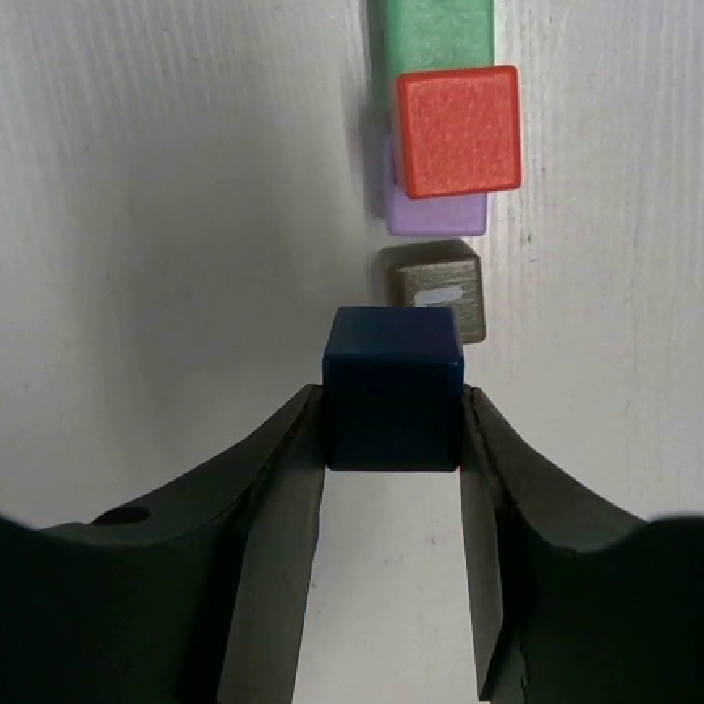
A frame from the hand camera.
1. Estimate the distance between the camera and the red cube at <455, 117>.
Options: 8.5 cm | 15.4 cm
15.4 cm
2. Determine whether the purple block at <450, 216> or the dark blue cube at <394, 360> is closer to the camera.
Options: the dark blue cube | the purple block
the dark blue cube
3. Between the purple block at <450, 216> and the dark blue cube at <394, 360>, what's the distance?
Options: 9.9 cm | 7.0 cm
7.0 cm
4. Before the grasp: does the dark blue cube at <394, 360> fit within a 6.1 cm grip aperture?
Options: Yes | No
Yes
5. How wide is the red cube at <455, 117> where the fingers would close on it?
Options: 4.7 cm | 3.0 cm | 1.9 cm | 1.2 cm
3.0 cm
